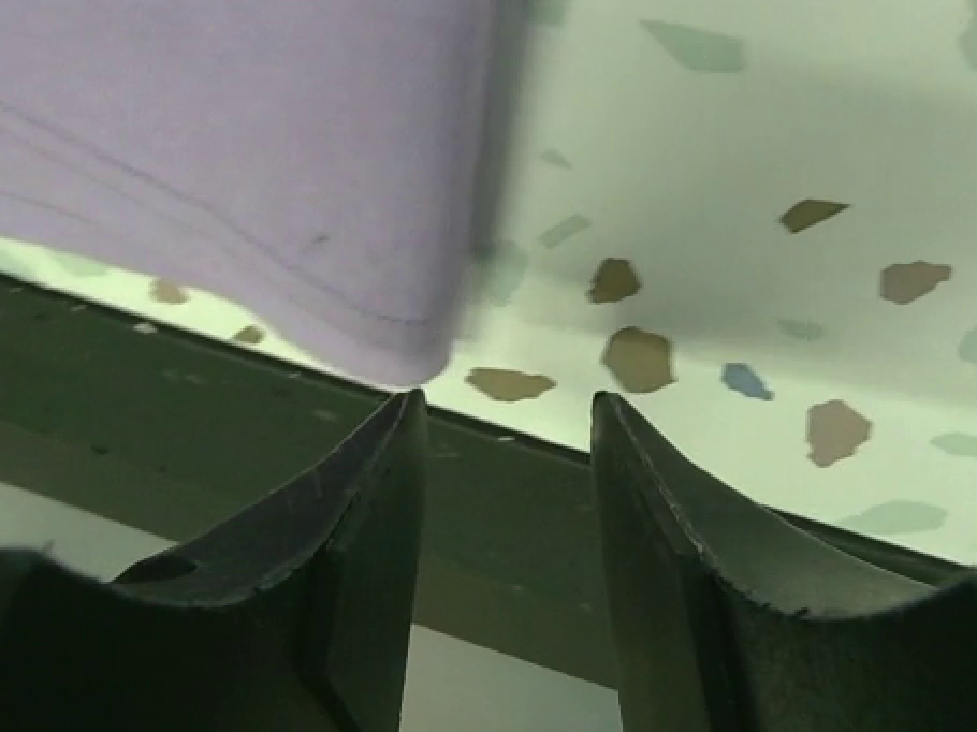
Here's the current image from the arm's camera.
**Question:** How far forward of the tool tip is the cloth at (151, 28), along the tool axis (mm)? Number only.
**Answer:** 44

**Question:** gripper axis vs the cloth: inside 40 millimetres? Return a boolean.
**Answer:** False

